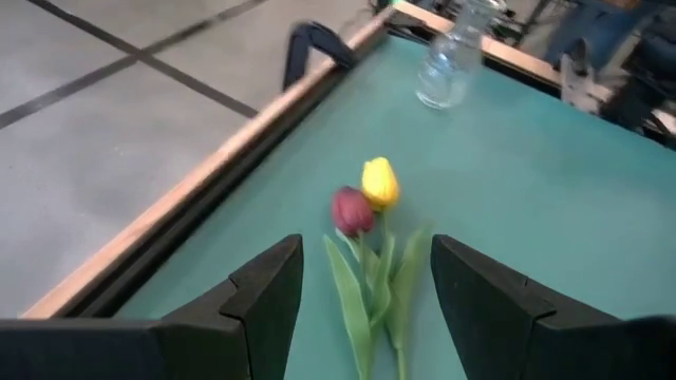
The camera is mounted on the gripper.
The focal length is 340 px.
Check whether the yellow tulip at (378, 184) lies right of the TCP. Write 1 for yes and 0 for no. 1
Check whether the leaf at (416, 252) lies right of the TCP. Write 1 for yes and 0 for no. 1
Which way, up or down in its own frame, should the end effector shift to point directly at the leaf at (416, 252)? down
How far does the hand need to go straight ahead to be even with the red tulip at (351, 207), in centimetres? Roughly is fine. 17 cm
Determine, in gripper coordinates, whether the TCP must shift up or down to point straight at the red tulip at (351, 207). down
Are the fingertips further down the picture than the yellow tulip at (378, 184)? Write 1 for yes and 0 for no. 1
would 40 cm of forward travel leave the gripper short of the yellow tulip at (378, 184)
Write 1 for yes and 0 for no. 0
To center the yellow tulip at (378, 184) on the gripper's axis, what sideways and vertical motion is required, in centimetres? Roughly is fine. right by 2 cm and down by 4 cm
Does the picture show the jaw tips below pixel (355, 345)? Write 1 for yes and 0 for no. 0
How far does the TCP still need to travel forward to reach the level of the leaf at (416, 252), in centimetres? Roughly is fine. 16 cm
